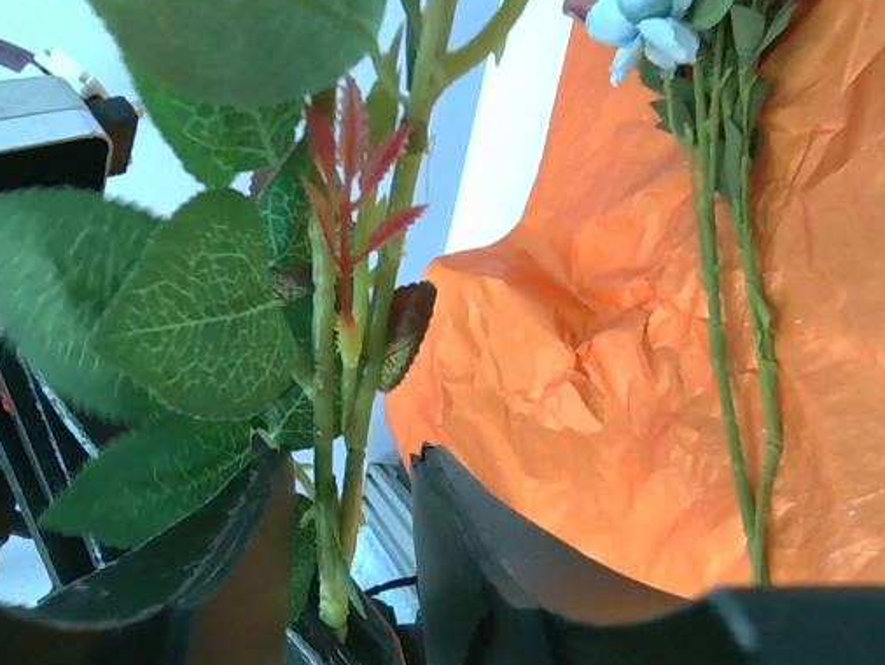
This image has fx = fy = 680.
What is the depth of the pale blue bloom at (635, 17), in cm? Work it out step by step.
Actual span ~ 5.1 cm
Endpoints: (588, 17), (682, 17)
Span in pixels = 682 - 588 = 94 px
Distance from the camera = focal length * actual span / span in pixels = 680 * 5.1 / 94 = 36.9 cm
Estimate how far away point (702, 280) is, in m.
0.372
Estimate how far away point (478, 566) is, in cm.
8.3
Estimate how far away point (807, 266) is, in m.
0.319
